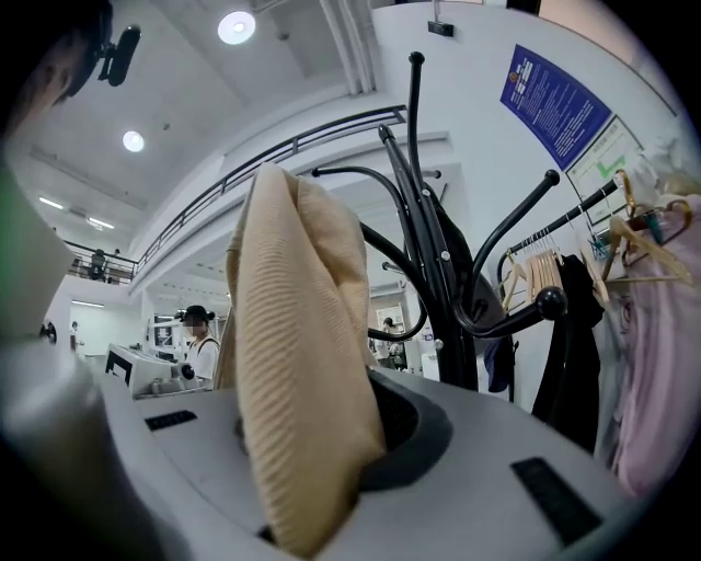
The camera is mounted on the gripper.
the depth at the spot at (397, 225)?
approximately 2305 mm
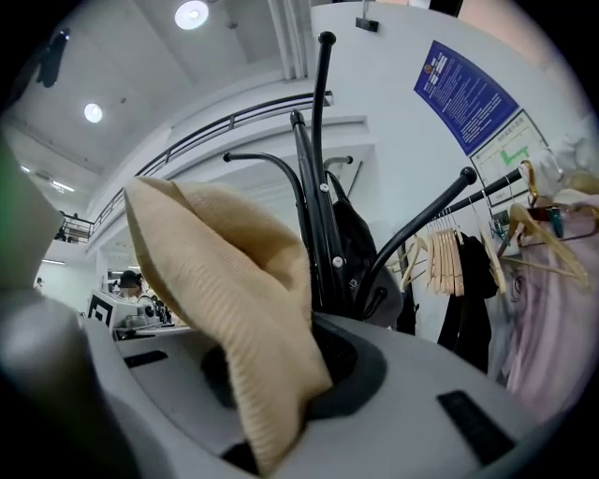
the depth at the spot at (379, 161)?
approximately 1017 mm
